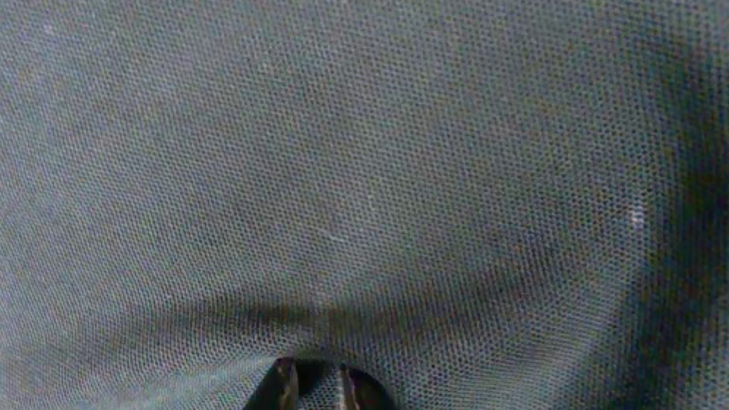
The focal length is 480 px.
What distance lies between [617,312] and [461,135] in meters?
0.045

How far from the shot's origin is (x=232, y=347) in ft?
0.335

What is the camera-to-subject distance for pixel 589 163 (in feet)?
0.287

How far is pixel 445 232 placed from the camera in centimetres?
9.1

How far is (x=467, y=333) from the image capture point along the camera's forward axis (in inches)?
3.71

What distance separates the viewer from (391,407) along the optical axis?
71 millimetres

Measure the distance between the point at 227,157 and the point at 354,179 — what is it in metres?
0.026

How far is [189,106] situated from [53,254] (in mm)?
48

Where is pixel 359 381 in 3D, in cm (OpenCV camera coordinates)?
(-0.1, 2.9, 7.9)

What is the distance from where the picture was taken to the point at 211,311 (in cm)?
9.9

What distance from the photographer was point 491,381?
0.321 ft

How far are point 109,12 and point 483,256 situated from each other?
8.4cm

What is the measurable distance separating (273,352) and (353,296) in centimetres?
2.3

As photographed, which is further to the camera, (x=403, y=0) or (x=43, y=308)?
(x=43, y=308)

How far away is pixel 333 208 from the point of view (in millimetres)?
93

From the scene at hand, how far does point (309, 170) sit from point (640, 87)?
0.060 m

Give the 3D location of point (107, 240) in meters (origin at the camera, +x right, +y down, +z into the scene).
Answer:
(-0.056, 0.008, 0.099)

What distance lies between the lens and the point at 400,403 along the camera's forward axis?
100 mm

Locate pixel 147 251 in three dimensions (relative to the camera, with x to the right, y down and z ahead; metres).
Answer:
(-0.047, 0.010, 0.099)

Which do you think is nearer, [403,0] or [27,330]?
[403,0]
